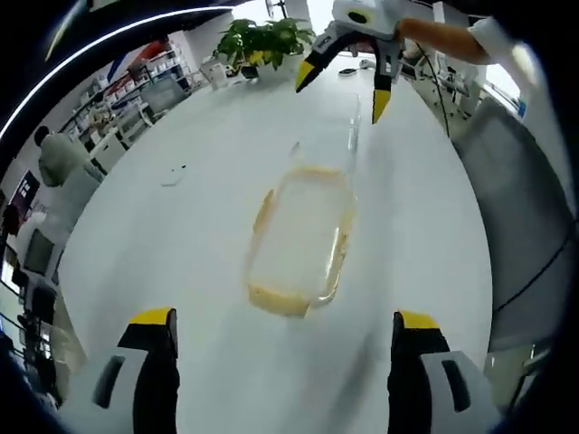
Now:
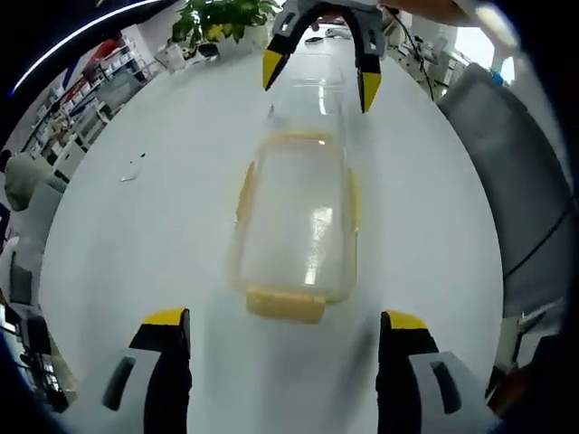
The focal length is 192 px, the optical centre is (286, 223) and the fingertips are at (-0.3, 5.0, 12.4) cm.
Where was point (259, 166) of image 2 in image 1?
[277, 194]
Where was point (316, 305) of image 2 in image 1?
[302, 305]
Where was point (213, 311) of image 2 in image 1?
[225, 306]
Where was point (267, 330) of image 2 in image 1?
[273, 326]
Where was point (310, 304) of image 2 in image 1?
[298, 303]
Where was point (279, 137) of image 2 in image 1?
[299, 171]
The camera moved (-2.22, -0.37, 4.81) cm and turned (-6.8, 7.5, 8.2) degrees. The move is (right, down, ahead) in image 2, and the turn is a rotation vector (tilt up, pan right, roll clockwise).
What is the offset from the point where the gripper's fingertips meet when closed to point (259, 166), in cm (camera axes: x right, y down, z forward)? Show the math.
In image 1: (277, 194)
Lens distortion: too large to triangulate
Depth: about 21.6 cm
Right of the camera: about -3.2 cm
Down from the camera: about -6.7 cm
From the fingertips = (right, down, depth) - fingertips = (-3.2, -6.7, 21.6) - (-0.3, 5.0, 12.4) = (-2.9, -11.7, 9.2) cm
Between the fingers? no
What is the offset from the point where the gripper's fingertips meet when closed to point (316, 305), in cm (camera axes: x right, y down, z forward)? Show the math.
In image 1: (302, 305)
Lens distortion: small
Corrected for the turn = (302, 305) rotated by (6.8, -7.5, -8.2) degrees = (286, 278)
Shift in x = 286 - 316 = -30 px
Pixels from centre = 286 - 286 = 0 px
Depth = (focal length * move right - pixels from centre * move ahead) / shift = (192 * (-2.22) - 0 * 4.81) / (-30) = (-426.24 - 0) / (-30) = -426.24 / (-30) = 14.2 cm
Right of the camera: about 2.3 cm
Down from the camera: about 6.5 cm
From the fingertips = (right, down, depth) - fingertips = (2.3, 6.5, 14.2) - (-0.3, 5.0, 12.4) = (2.6, 1.5, 1.8) cm
Between the fingers? no
